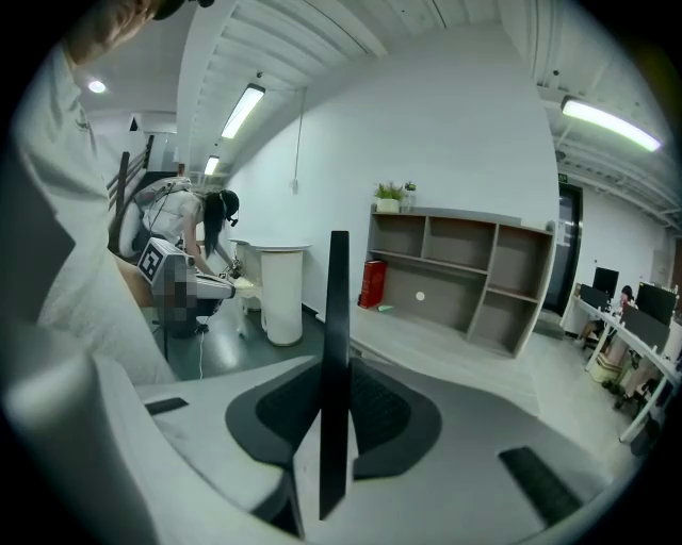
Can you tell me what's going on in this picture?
A fisheye view of a bright white indoor workspace shows a person bending over near a white table on the left, a desk with a shelving unit in the middle, and more desks with monitors on the right.
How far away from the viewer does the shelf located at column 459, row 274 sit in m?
Around 0.702 metres.
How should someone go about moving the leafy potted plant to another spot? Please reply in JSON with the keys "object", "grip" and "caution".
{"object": "potted plant", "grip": "hold the pot around its sides, not the leaves", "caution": "keep it upright and lift it gently so it doesn't tip or spill"}
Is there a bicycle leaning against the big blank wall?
No, there isn't.
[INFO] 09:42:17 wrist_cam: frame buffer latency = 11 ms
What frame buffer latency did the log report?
11 ms
